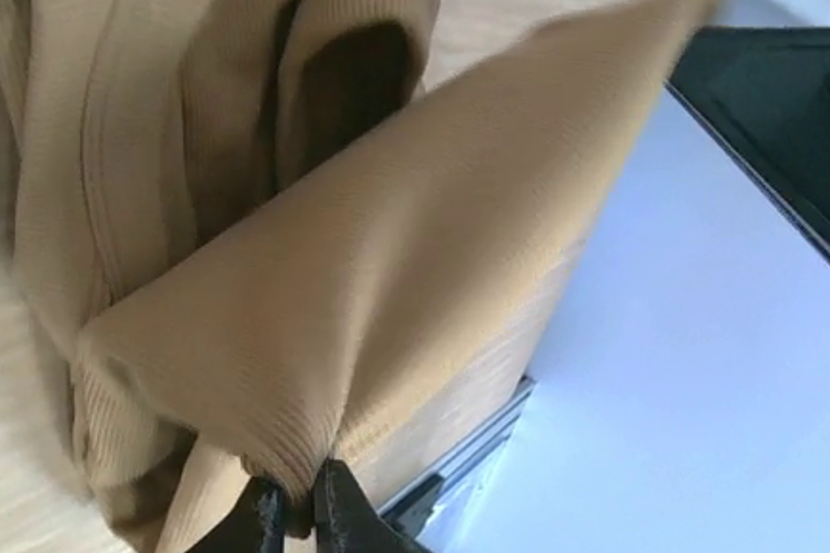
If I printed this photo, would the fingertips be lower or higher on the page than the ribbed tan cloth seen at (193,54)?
lower
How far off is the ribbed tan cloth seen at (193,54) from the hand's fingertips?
approximately 10.3 centimetres
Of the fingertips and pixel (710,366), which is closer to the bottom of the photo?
the fingertips
